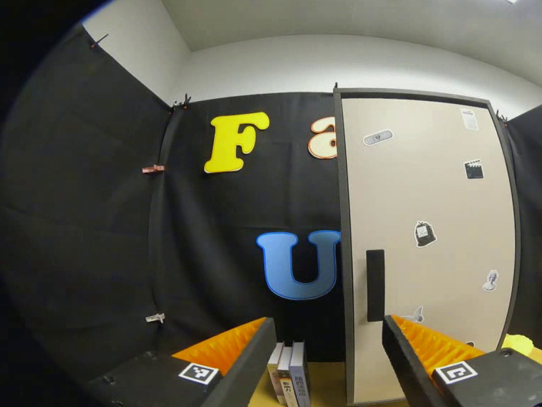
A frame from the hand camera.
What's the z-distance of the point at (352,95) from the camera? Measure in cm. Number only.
41.6
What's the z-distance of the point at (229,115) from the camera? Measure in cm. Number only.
98.2
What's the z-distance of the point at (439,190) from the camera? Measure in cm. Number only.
32.0
